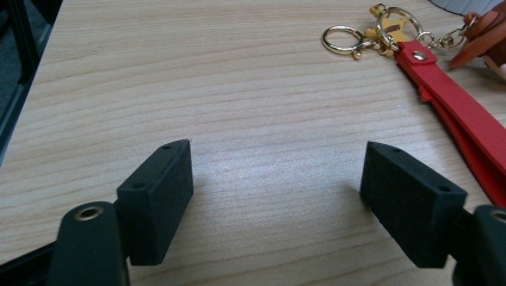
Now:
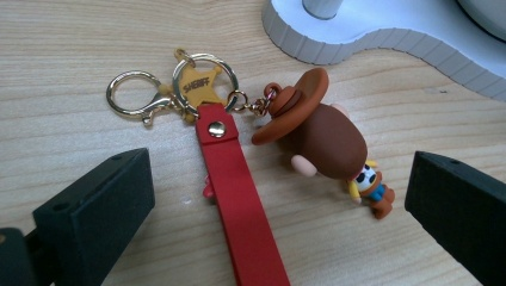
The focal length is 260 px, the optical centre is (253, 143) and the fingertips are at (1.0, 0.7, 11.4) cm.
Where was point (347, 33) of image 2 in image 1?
out of view
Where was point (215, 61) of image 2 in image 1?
[402, 12]
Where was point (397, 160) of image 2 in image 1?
out of view
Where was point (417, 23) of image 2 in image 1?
out of view
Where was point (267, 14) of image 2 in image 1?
out of view
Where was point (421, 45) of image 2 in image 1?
out of view
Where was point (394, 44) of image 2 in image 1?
out of view
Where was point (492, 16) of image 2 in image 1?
out of view
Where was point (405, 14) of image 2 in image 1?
out of view
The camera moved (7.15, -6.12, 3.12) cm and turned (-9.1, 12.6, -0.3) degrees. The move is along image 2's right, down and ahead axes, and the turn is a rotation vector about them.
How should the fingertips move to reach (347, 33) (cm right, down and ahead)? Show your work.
Match in image 1: out of view, so can't triangulate
Estimated depth ~ 13.7 cm
Right of the camera = (x - centre x) * depth / focal length = (347 - 253) * 13.7 / 260 = 5.0 cm
Down from the camera = (y - centre y) * depth / focal length = (33 - 143) * 13.7 / 260 = -5.8 cm
Offset = (right, down, depth) - fingertips = (5.0, -5.8, 13.7) - (1.0, 0.7, 11.4) = (4.0, -6.5, 2.3) cm
Between the fingers? no
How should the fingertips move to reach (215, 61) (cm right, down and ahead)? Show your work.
Match in image 1: (402, 12)
Lens distortion: small
Corrected for the turn = (402, 12) rotated by (9.1, -12.6, 0.3) degrees = (344, -28)
Shift in x = 344 - 215 = 129 px
Pixels from centre = 344 - 253 = 91 px
Depth = (focal length * move right - pixels from centre * move ahead) / shift = (260 * 7.15 - 91 * 3.12) / 129 = (1859 - 283.92) / 129 = 1575.08 / 129 = 12.2 cm
Right of the camera = (x - centre x) * depth / focal length = (215 - 253) * 12.2 / 260 = -1.8 cm
Down from the camera = (y - centre y) * depth / focal length = (61 - 143) * 12.2 / 260 = -3.8 cm
Offset = (right, down, depth) - fingertips = (-1.8, -3.8, 12.2) - (1.0, 0.7, 11.4) = (-2.8, -4.5, 0.8) cm
Between the fingers? no
